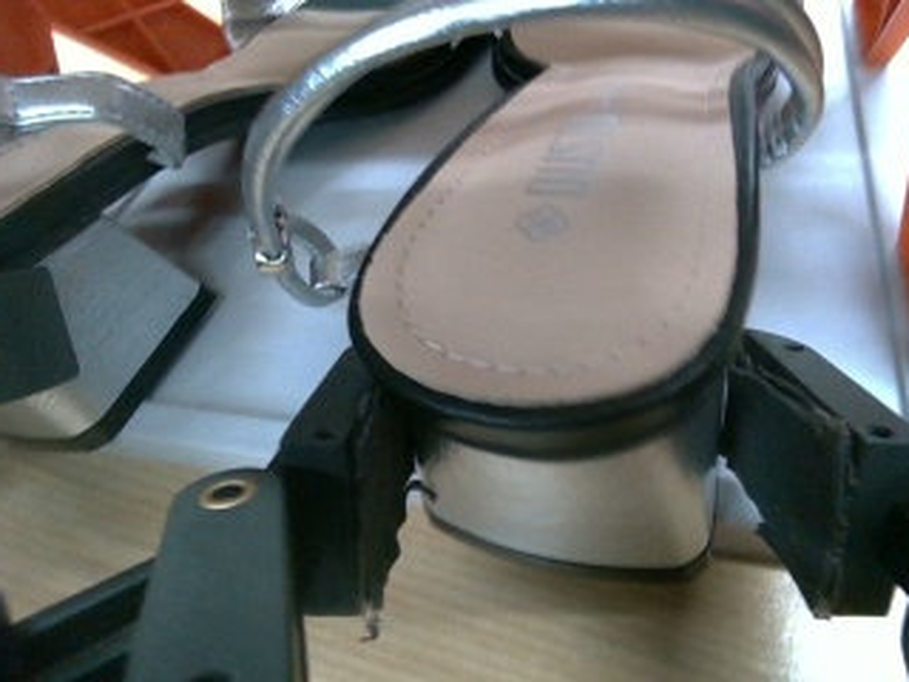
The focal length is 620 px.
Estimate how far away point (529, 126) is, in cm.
10.3
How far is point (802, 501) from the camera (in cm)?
7.4
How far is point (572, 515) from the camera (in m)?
0.080
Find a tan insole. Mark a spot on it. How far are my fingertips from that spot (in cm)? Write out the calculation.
Where the fingertips would meet: pixel (567, 376), depth ≈ 11.2 cm
Tan insole: pixel (546, 285), depth ≈ 8.1 cm
Ahead = object depth - fingertip depth = 8.1 - 11.2 = -3.1 cm
Right of the fingertips ≈ -0.5 cm
Down from the fingertips ≈ -1.4 cm
Distance = √(ahead² + right² + down²) = √((-3.1)² + (-0.5)² + (-1.4)²) = 3.4 cm
